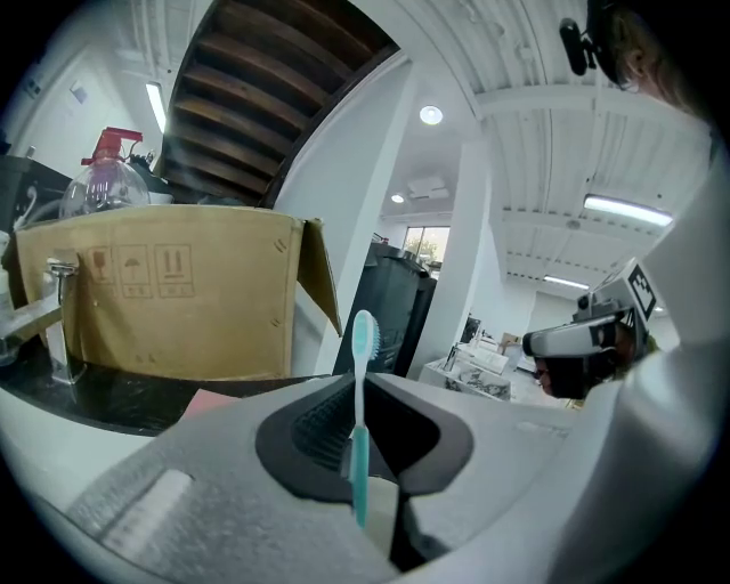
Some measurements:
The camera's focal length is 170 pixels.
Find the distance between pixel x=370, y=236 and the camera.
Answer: 26.2 inches, roughly.
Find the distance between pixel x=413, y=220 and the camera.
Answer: 244.8 inches, roughly.
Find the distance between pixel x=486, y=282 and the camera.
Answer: 190.8 inches, roughly.
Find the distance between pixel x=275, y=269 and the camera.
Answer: 9.0 inches, roughly.
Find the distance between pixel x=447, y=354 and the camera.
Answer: 41.7 inches, roughly.
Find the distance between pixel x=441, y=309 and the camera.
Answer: 45.4 inches, roughly.
